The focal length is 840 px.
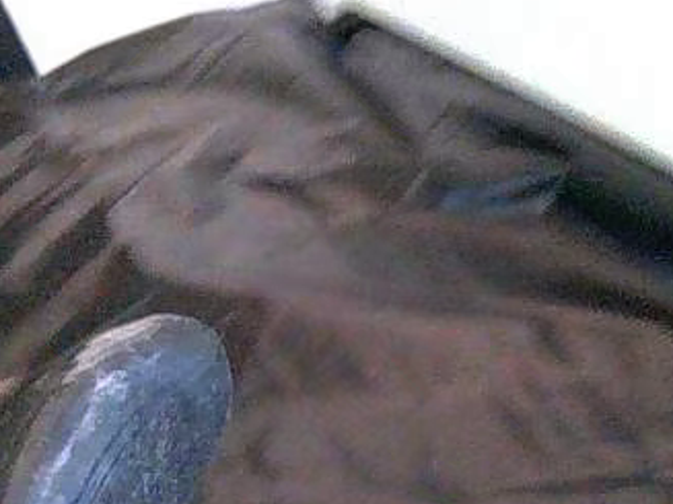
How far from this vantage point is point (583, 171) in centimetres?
32.0

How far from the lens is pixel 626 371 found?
0.23 m

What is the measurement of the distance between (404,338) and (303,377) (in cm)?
3.5

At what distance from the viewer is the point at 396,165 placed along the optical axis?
1.229ft

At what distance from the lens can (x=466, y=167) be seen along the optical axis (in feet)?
1.16

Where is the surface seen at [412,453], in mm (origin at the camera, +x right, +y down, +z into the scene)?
(21, 56, 229)

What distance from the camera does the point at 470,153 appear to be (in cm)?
36.4

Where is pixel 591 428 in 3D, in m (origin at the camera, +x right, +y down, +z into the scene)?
(0.070, 0.048, 0.221)

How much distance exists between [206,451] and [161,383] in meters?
0.02

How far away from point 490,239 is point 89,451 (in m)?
0.25

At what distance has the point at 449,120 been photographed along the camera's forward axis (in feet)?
1.30

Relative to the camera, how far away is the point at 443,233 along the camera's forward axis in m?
0.32

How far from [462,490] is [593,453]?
0.119 feet

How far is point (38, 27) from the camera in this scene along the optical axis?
69.7 cm

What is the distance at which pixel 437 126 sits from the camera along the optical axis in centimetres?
39.4

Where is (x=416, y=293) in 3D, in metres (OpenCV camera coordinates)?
(0.028, 0.015, 0.289)

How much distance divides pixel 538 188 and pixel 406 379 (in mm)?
110
